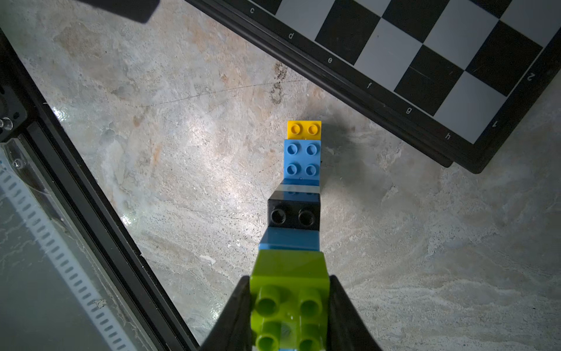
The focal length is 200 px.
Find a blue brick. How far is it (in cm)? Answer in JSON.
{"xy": [279, 238], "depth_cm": 11.4}
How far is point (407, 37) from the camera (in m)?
0.17
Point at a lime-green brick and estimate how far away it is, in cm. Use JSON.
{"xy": [289, 280], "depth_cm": 8.1}
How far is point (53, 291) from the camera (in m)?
0.30
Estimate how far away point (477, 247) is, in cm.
22.6
